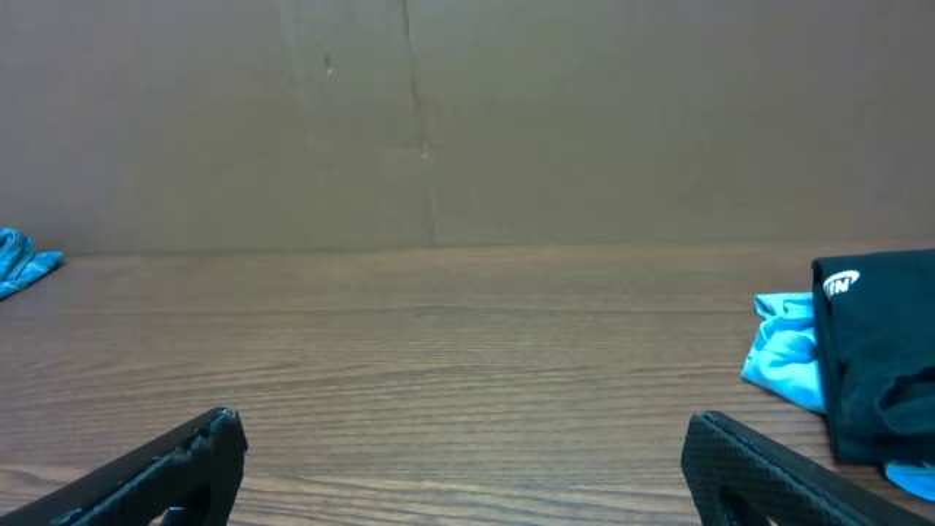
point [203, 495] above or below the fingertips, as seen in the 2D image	below
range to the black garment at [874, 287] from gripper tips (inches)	14.8
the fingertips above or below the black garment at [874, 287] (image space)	below
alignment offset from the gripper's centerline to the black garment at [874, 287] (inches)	11.4 to the right, 3.3 down
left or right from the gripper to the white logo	right
